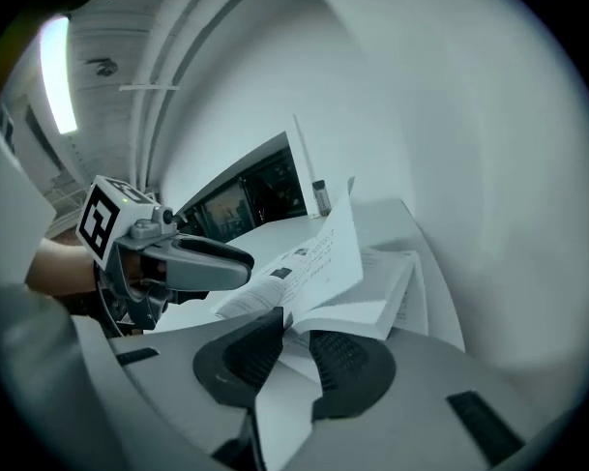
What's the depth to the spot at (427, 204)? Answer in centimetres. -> The camera is 34.9cm from the spot at (427, 204).
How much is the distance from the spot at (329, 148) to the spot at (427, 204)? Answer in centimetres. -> Best guess: 64.8cm.
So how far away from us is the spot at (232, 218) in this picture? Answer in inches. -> Maybe 83.1in.
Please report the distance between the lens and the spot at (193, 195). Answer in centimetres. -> 189.6cm from the camera.
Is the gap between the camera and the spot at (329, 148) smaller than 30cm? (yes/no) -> no
